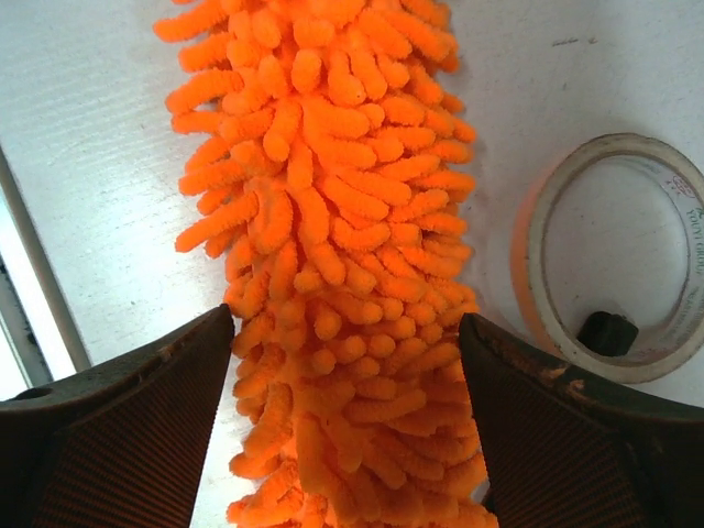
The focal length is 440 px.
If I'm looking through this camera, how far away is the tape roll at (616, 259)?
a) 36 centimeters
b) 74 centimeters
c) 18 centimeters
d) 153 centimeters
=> c)
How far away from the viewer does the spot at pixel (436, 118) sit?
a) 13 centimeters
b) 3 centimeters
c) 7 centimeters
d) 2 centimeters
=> a)
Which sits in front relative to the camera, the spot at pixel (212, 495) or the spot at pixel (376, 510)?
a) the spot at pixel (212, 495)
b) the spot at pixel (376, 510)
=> b)
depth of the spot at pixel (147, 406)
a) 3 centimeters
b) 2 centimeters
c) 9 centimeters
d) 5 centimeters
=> c)
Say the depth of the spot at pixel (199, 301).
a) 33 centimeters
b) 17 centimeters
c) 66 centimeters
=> b)
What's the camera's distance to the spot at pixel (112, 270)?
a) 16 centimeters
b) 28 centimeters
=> a)
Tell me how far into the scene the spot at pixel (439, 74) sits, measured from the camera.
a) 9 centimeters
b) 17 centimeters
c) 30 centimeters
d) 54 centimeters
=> b)
